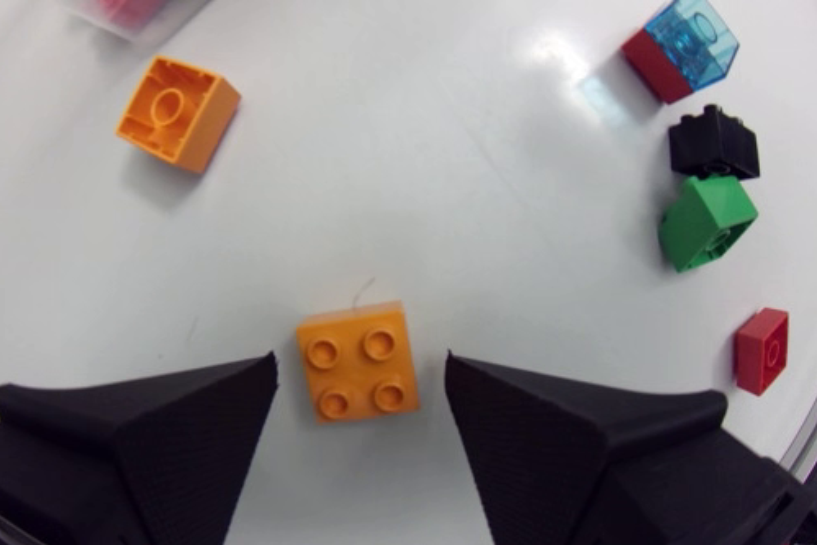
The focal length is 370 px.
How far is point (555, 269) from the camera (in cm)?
11.6
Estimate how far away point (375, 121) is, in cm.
11.8
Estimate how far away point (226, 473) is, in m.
0.082
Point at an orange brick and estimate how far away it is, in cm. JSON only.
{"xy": [354, 346], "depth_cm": 10.3}
